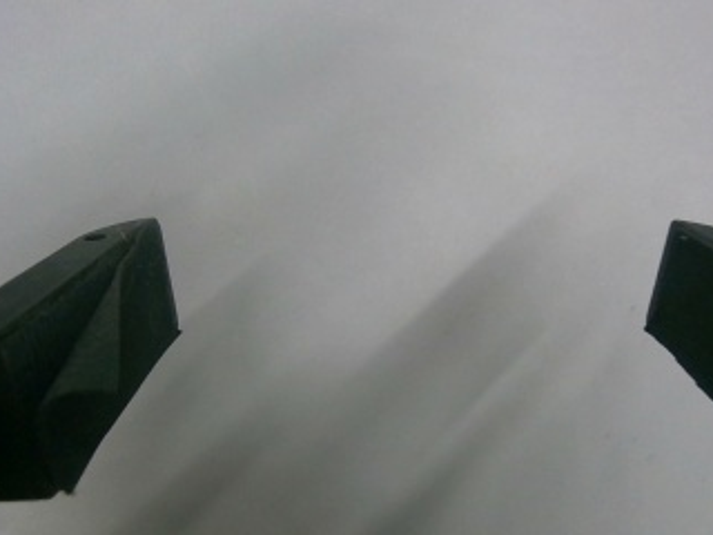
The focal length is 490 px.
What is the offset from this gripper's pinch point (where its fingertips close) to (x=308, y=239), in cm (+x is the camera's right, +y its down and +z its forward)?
(-2.4, -0.2, 1.0)

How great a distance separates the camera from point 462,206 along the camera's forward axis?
0.124 m

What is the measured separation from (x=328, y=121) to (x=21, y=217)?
0.236ft

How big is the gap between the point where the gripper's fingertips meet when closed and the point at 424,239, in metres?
0.015

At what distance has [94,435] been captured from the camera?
0.070m

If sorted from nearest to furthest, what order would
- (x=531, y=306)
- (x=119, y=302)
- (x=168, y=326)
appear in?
(x=119, y=302), (x=168, y=326), (x=531, y=306)

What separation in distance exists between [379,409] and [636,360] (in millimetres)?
70

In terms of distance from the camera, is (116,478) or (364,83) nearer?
(116,478)

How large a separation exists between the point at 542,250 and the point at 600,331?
0.086 feet

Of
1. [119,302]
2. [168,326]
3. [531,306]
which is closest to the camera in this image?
[119,302]

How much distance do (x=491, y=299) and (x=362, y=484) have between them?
54 millimetres

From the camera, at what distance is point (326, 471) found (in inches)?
4.31

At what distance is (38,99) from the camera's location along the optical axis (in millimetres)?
114

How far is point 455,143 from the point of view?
12.6 centimetres

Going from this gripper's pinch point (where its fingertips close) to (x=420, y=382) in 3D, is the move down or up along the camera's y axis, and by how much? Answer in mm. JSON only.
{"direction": "down", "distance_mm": 32}

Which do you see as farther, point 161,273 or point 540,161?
point 540,161

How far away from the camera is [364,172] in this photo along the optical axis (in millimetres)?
122

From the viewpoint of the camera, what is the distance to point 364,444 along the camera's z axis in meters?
0.111

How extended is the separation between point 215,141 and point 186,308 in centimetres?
4.0

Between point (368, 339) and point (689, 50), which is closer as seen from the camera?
point (368, 339)

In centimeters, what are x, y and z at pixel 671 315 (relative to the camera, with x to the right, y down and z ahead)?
(5.8, 0.9, 8.5)

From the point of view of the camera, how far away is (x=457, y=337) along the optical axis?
0.118m

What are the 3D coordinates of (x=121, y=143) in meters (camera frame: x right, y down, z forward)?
(-0.054, -0.029, 0.115)

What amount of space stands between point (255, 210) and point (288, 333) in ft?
0.099

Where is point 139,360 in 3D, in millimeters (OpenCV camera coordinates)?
(-35, 15, 80)

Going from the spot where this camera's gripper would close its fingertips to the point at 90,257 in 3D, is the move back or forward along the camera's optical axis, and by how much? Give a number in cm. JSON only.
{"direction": "back", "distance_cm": 3.4}

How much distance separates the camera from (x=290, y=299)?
114mm
